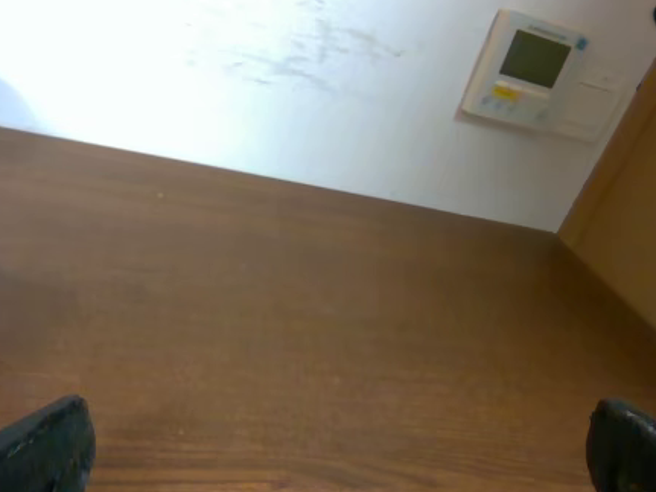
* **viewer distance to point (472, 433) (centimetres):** 34.8
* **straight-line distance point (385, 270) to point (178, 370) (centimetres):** 25.2
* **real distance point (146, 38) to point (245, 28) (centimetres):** 10.7
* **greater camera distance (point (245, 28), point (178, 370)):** point (245, 28)
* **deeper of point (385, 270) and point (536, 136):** point (536, 136)
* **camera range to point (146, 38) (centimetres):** 53.2
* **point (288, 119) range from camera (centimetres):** 60.3
